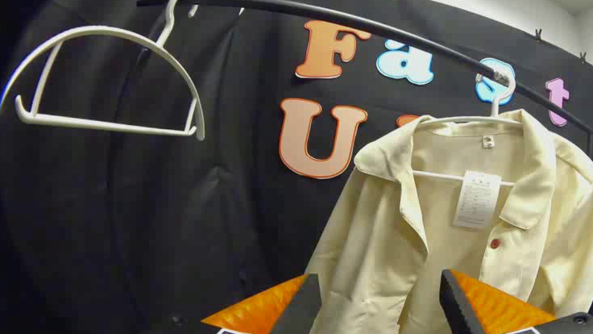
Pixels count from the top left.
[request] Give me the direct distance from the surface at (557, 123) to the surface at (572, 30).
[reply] Just about 805 millimeters.
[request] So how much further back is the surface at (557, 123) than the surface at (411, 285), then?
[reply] Close to 311 millimeters.
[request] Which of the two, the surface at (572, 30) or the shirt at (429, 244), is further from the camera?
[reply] The surface at (572, 30) is further away.
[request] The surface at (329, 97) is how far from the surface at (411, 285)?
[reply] Roughly 783 millimeters in a straight line.
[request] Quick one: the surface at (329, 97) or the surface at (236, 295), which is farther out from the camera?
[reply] The surface at (236, 295), I'd say.
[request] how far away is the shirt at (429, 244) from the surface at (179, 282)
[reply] It's about 880 millimeters.
